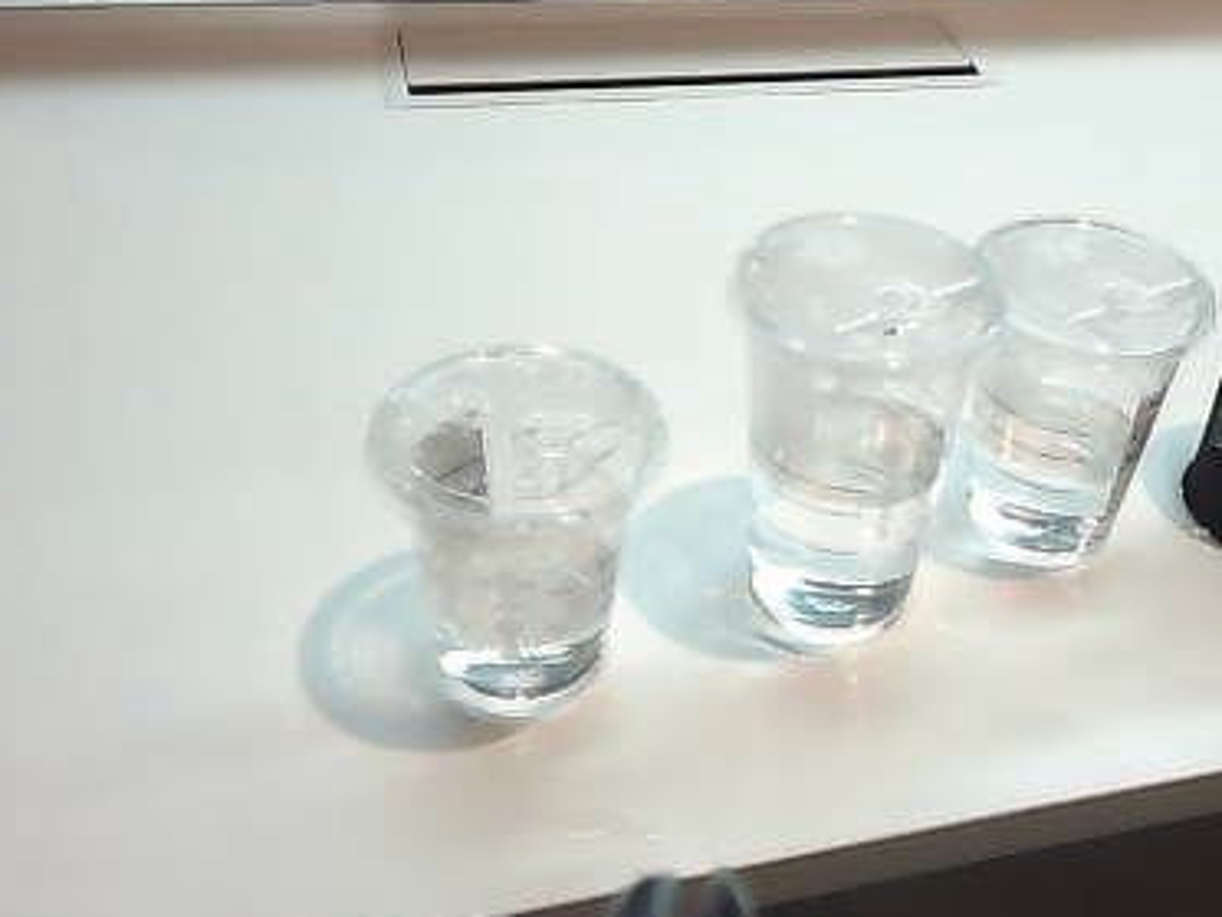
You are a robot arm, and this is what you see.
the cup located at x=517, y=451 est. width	7.6 centimeters
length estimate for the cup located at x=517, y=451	12.3 centimeters
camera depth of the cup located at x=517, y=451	51.1 centimeters
